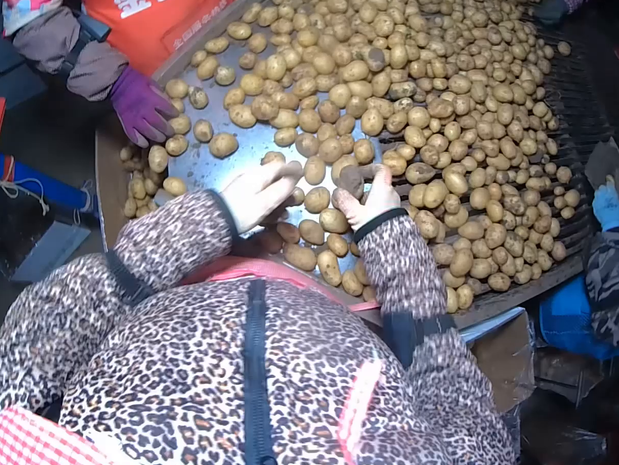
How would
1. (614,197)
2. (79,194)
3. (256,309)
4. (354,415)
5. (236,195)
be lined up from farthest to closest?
(79,194) → (614,197) → (236,195) → (256,309) → (354,415)

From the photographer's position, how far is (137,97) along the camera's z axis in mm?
441

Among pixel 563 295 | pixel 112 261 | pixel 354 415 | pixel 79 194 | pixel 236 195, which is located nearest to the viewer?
pixel 354 415

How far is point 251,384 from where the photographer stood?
176mm

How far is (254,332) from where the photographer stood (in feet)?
0.72

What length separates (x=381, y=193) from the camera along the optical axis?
39.8 centimetres

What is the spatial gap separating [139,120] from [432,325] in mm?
552

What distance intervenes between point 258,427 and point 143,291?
8.59 inches

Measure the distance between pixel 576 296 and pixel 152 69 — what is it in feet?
3.87

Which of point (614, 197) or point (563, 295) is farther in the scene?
point (563, 295)

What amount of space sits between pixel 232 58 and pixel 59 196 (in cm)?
67.5

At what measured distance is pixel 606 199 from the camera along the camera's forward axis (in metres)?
0.49

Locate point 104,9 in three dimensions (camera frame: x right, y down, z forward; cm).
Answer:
(-40.2, -41.3, 39.1)

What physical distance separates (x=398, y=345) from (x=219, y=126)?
506mm

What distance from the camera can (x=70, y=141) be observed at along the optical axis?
94.1cm

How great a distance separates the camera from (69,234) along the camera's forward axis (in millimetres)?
950

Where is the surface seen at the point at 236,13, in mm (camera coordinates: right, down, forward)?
(-173, -489, 573)

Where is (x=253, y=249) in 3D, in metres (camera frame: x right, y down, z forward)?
(-0.097, 0.030, 0.542)

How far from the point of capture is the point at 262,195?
1.181 ft

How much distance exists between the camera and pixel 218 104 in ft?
1.95

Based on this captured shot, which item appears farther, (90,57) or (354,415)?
(90,57)

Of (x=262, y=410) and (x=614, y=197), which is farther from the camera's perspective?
(x=614, y=197)

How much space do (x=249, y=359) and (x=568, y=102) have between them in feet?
3.61
